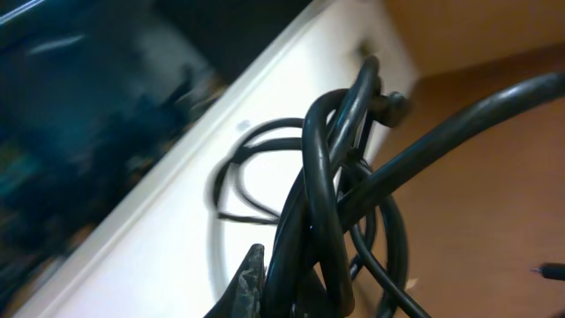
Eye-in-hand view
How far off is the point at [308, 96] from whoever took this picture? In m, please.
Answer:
About 0.661 metres.
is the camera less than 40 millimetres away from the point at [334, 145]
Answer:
Nope
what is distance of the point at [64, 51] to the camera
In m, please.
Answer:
Its depth is about 1.174 metres.
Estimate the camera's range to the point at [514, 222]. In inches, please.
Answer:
Approximately 17.8 inches.
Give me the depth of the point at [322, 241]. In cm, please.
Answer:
The camera is 7.3 centimetres from the point at [322, 241].
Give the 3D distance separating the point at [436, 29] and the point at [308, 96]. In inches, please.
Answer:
Estimated: 17.7 inches.
